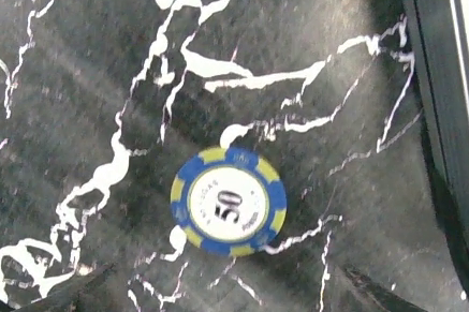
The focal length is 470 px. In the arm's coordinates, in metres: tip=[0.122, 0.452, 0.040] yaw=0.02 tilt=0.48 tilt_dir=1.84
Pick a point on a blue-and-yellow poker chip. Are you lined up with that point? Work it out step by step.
Blue-and-yellow poker chip: at (228, 196)
Going straight down, the gripper lands at: (233, 246)
Offset right in the image ≈ -0.002 m
Offset up in the image ≈ 0.019 m
Image right, in the arm's axes = (cos(yaw), sin(yaw)) = (cos(0.02), sin(0.02)) = (1.000, 0.020)
Image up, in the arm's axes = (-sin(yaw), cos(yaw)) = (-0.020, 1.000)
Move = offset right × image right + offset up × image up = -0.002 × (1.000, 0.020) + 0.019 × (-0.020, 1.000) = (-0.002, 0.019) m
Target = tip + move = (0.122, 0.452) + (-0.002, 0.019) = (0.120, 0.471) m
Length of the move = √((-0.002)² + 0.019²) = 0.019 m
Lined up (within 0.02 m)? 0.019 < 0.02, so yes
